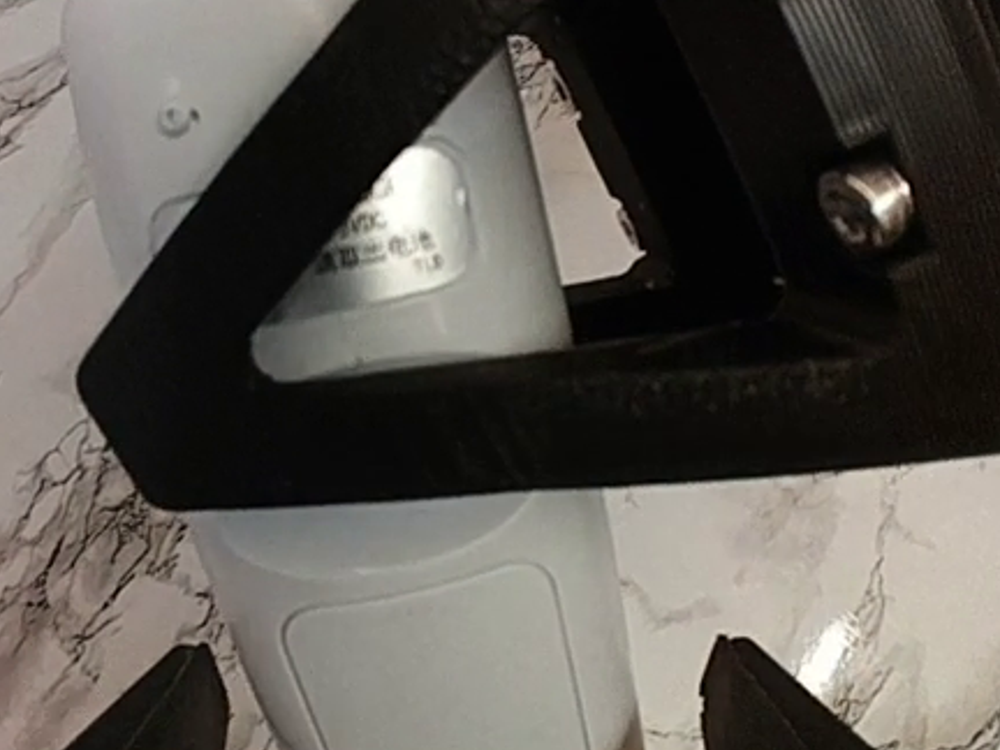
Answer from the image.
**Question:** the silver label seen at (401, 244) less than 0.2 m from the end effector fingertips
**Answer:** yes

